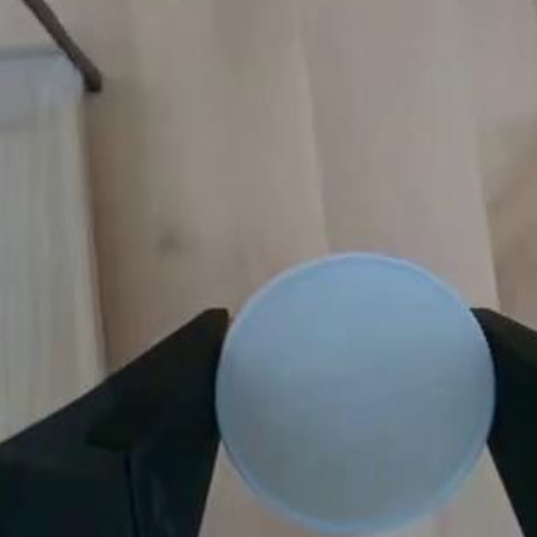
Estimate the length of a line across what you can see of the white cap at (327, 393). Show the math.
Real span ≈ 4.4 cm
Edges: (217, 393), (494, 393)
Span in pixels = 494 - 217 = 277 px
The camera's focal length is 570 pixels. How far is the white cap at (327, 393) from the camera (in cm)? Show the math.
Distance = focal length × real span / span in pixels = 570 × 4.4 / 277 = 9.1 cm
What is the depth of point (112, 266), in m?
0.315
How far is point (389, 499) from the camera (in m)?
0.091
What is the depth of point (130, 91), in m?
0.319
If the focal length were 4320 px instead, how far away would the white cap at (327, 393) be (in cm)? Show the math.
Distance = focal length × real span / span in pixels = 4320 × 4.4 / 277 = 68.6 cm
